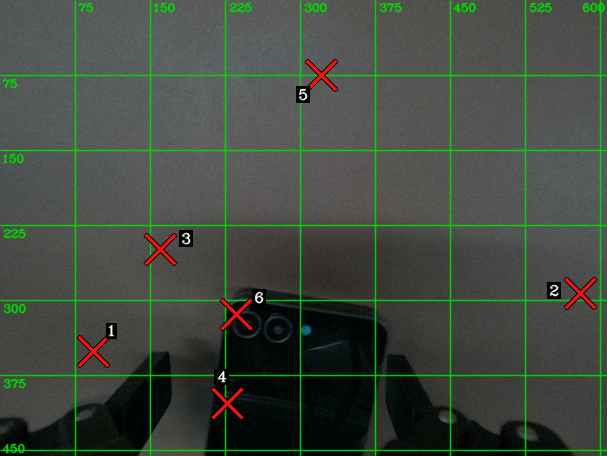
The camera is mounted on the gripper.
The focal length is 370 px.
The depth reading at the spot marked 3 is 6.5 inches.
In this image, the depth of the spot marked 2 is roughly 6.8 inches.
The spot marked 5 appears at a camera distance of 6.1 inches.
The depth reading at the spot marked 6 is 6.0 inches.
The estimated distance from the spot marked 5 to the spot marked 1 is 6.4 inches.
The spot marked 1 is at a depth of 6.7 inches.
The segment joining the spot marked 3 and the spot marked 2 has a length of 7.8 inches.
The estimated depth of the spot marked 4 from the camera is 6.1 inches.
